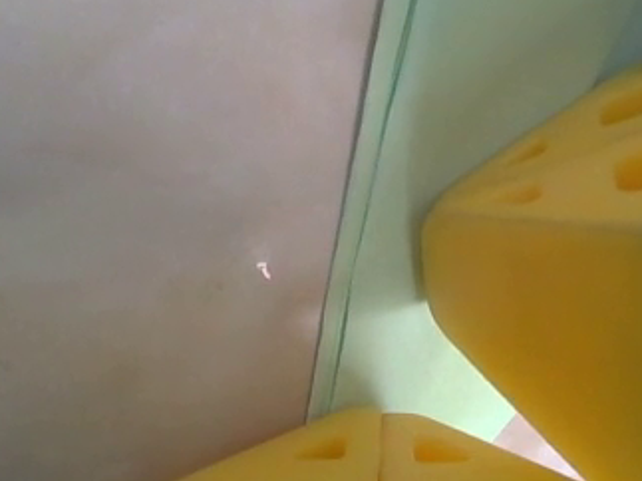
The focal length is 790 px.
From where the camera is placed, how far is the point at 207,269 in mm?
78

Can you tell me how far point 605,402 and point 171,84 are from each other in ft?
0.158

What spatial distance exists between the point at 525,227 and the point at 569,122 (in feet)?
0.089

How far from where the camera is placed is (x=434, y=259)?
0.299 feet

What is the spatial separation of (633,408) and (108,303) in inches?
1.86

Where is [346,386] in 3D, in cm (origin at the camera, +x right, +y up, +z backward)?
(0.3, -1.7, -9.3)

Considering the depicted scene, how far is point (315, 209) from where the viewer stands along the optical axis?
8.3 centimetres

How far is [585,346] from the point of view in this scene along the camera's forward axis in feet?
0.233

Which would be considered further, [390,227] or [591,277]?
[390,227]

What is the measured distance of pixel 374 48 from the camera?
3.18 inches

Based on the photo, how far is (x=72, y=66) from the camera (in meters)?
0.065

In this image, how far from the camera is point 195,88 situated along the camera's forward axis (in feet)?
0.234

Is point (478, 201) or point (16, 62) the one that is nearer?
point (16, 62)

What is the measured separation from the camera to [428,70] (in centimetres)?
8.6

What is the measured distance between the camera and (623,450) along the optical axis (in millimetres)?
70

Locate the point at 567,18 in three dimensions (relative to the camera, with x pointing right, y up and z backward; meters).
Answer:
(0.032, 0.028, -0.096)

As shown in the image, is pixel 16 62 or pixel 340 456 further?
pixel 340 456

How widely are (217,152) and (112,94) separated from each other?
1.2 cm

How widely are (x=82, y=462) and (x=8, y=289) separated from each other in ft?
0.063

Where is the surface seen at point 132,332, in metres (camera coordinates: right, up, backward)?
(-0.017, -0.008, -0.076)

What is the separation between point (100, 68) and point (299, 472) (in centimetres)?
4.2
